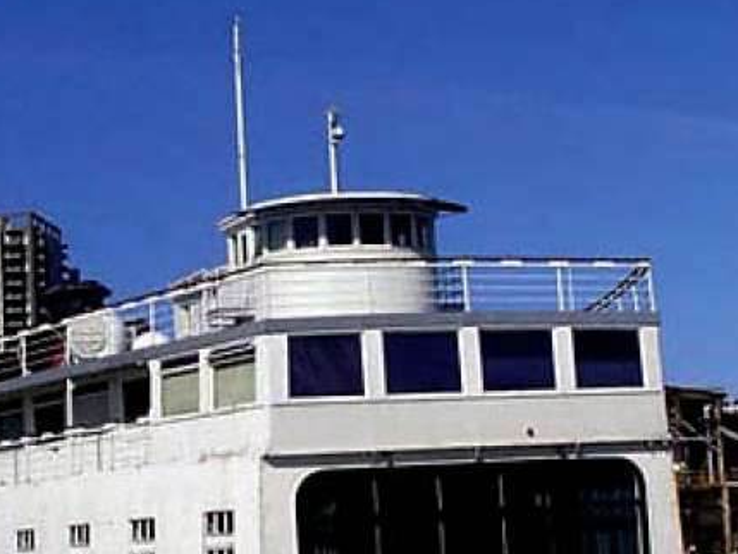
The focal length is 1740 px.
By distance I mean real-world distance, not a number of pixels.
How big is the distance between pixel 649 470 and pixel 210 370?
6.25m

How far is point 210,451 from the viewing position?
2379cm

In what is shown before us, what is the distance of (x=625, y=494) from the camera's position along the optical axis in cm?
2498

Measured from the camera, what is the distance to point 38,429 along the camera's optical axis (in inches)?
1143

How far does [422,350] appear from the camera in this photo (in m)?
23.6

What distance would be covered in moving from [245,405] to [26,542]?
20.0 ft

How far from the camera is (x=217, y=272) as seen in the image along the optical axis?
90.1ft

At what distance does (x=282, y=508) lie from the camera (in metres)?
22.9

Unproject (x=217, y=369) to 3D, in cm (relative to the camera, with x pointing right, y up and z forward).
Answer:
(-213, -130, 2442)

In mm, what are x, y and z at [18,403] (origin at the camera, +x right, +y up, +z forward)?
(-6030, -2171, 29460)

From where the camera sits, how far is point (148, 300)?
2601 centimetres

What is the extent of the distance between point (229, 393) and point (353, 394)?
1908 mm

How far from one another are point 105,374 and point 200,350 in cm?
280

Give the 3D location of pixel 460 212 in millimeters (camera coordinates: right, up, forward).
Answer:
(1443, 1022, 27987)

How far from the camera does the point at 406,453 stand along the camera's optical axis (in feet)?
76.3

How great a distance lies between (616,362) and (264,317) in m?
5.02

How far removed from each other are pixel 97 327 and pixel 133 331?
610mm

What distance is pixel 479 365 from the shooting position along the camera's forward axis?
77.7 feet
